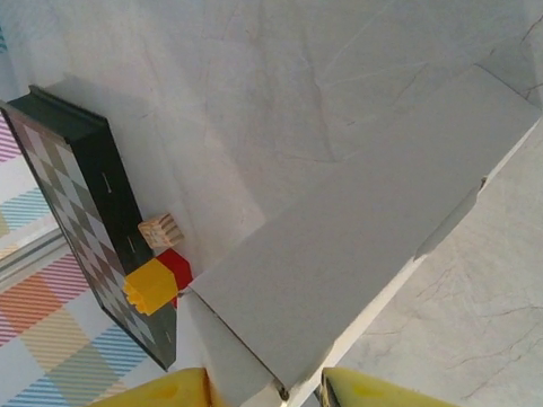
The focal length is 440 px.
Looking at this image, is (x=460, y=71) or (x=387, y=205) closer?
(x=387, y=205)

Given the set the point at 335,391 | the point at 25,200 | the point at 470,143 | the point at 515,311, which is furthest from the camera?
the point at 25,200

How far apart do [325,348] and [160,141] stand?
29.3cm

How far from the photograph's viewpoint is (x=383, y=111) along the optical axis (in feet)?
0.627

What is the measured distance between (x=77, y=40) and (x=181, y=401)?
366 mm

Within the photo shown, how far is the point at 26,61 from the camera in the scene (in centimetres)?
47.8

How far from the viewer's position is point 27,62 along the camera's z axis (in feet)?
1.564

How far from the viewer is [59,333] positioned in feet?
2.531

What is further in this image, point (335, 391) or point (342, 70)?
point (342, 70)

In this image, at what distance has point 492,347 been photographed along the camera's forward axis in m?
0.213

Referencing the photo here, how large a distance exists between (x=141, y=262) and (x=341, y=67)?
14.31 inches

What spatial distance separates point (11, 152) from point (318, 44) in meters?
0.585

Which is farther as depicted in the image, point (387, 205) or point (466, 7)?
point (466, 7)

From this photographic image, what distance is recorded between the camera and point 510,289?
190mm

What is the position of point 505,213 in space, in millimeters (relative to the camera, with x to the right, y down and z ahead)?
(91, 4, 175)

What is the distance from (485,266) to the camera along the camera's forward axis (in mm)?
193

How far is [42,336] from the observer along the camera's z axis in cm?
76.1

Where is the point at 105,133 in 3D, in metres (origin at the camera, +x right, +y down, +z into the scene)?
(-0.153, -0.064, 0.406)

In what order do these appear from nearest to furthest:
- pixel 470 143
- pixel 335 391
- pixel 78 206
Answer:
1. pixel 335 391
2. pixel 470 143
3. pixel 78 206

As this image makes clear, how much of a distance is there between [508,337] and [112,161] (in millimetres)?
355

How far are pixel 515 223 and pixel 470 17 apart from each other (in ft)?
0.259

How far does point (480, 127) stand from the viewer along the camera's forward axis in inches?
5.26

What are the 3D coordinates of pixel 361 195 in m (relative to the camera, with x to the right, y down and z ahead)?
(0.022, -0.002, 0.111)
